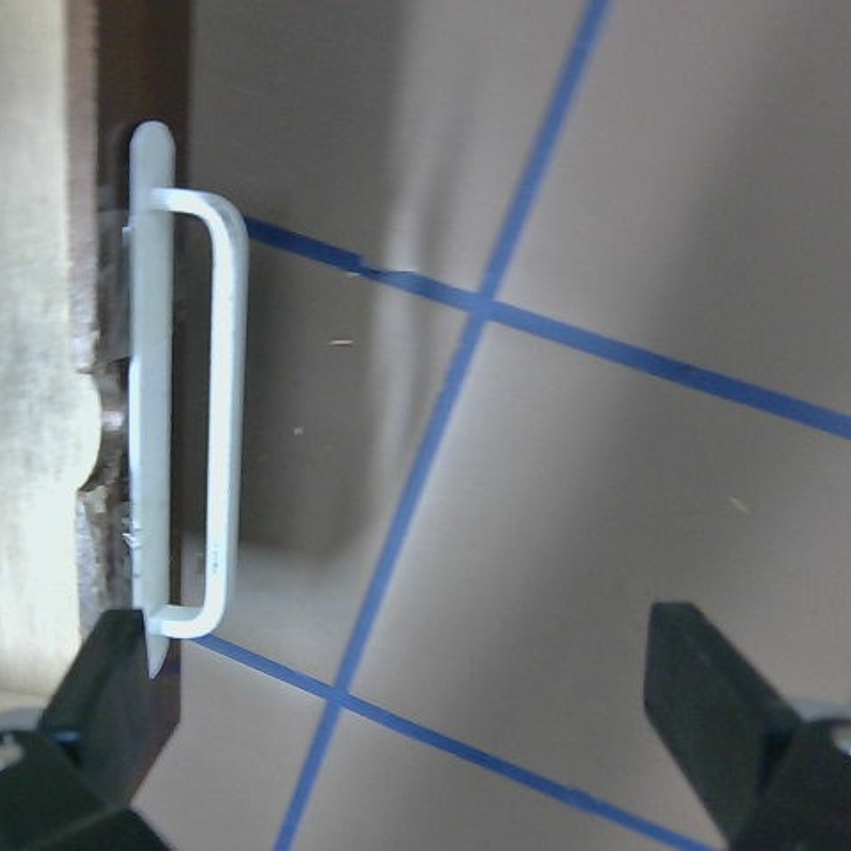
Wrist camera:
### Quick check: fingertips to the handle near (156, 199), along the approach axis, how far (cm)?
13.3

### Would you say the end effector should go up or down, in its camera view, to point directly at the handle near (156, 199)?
up

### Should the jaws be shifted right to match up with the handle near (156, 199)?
No.

